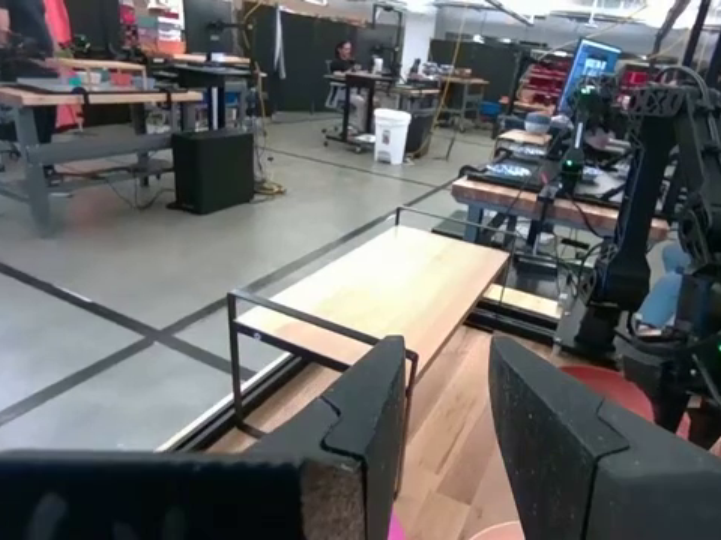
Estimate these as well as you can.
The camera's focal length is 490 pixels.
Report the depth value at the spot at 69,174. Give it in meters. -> 3.692 meters
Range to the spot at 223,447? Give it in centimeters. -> 54.2 centimeters
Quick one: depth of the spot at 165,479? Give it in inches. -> 1.4 inches
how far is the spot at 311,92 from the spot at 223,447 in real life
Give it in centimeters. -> 577.9 centimeters
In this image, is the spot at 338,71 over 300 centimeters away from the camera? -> yes
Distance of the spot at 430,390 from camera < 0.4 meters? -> no
